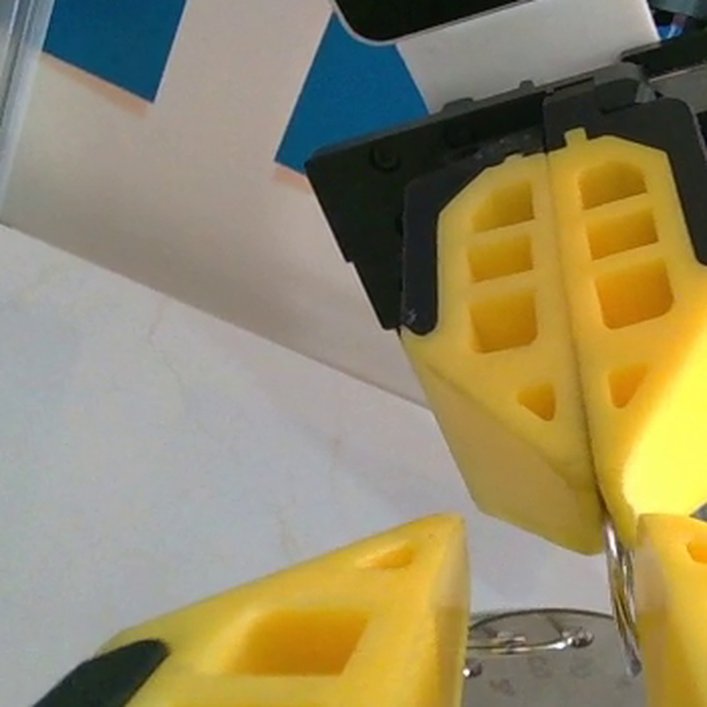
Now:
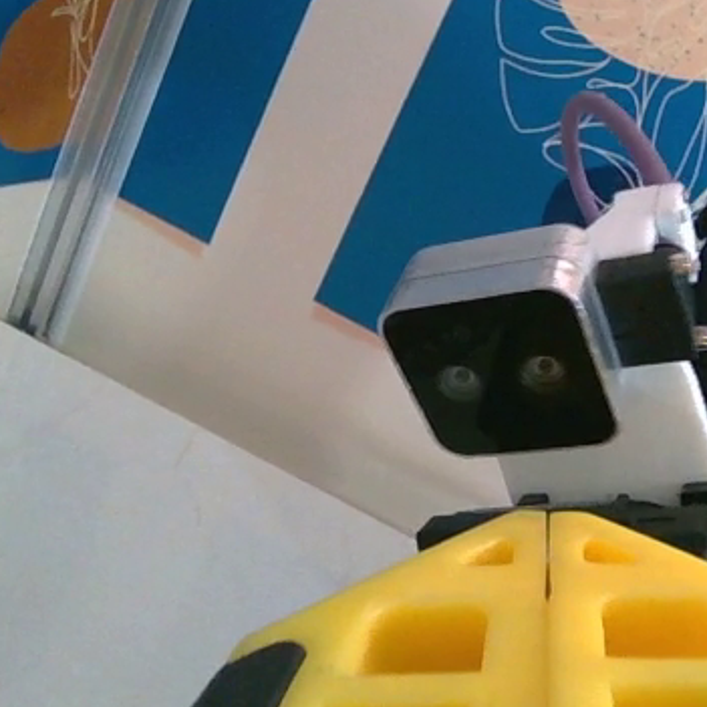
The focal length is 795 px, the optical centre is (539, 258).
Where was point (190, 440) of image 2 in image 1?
[159, 310]
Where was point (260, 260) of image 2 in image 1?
[212, 119]
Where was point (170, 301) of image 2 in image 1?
[116, 164]
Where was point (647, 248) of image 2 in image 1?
moved
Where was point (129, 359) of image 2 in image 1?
[79, 227]
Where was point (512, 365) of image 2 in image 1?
moved
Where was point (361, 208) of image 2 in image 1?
[319, 60]
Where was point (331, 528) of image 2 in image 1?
[314, 390]
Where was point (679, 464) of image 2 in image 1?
moved
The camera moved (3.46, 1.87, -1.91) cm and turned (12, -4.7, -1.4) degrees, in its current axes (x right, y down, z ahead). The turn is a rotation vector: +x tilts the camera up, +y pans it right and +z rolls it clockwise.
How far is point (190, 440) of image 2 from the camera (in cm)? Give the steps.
Same point in image 1: (159, 310)
Lens distortion: small
With the camera's turn undone = (159, 310) rotated by (-12, 4.7, 1.4) degrees = (222, 468)
Disparity in x = 222 - 190 = 32 px
Pixels from centre = 222 - 539 = -317 px
Depth = (focal length · move right - pixels from centre · move ahead) / disparity = (795 · 3.46 - (-317) · (-1.91)) / 32 = (2750.7 - 605.47) / 32 = 2145.23 / 32 = 67.0 cm
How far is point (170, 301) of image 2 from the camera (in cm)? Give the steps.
Same point in image 1: (116, 164)
Lens distortion: small
With the camera's turn undone = (116, 164) rotated by (-12, 4.7, 1.4) degrees = (198, 323)
Disparity in x = 198 - 170 = 28 px
Pixels from centre = 198 - 539 = -341 px
Depth = (focal length · move right - pixels from centre · move ahead) / disparity = (795 · 3.46 - (-341) · (-1.91)) / 28 = (2750.7 - 651.31) / 28 = 2099.39 / 28 = 75.0 cm
